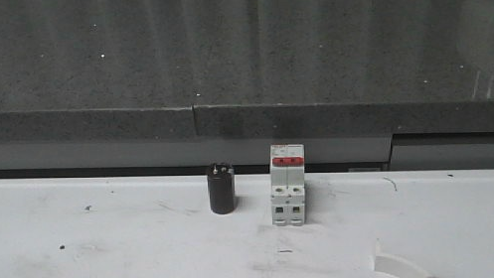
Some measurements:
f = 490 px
**Question:** the breaker, width
**Answer:** about 3.4 centimetres

**Question:** Whats the length of the breaker
**Answer:** about 8.3 centimetres

